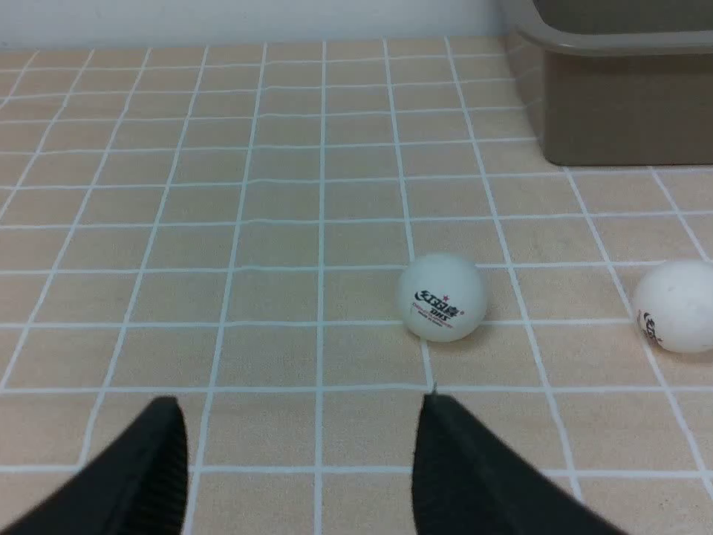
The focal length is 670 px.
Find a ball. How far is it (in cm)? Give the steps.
Location: (440, 290)
Edge pixels: (396, 297), (486, 297)
Span in pixels = 486 − 396 = 90 px
Physical span ≈ 3.8 cm
Distance from the camera = focal length × physical span ÷ span in pixels = 670 × 3.8 ÷ 90 = 28.3 cm
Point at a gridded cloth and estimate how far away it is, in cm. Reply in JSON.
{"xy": [120, 225], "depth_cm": 37.6}
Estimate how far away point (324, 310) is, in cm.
31.3
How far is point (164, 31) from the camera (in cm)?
55.4
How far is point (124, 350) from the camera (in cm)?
30.5
